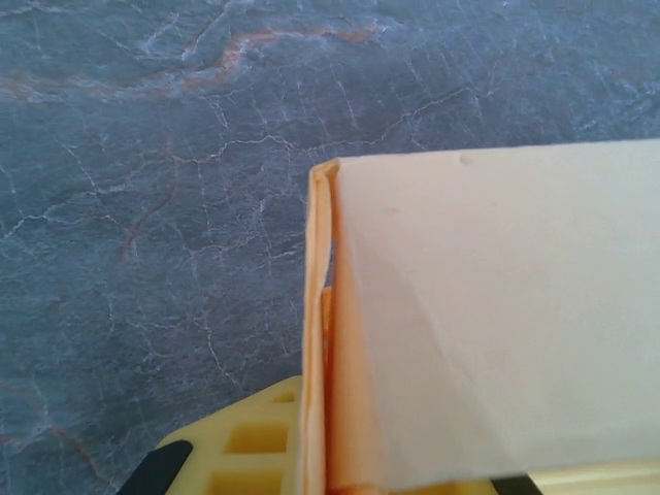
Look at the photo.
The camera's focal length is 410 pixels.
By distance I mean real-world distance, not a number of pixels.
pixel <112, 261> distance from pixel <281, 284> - 55 mm
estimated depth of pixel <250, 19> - 167 mm
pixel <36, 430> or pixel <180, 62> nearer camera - Pixel <36, 430>
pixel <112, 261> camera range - 125 mm
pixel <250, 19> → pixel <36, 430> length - 162 mm
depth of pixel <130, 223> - 129 mm
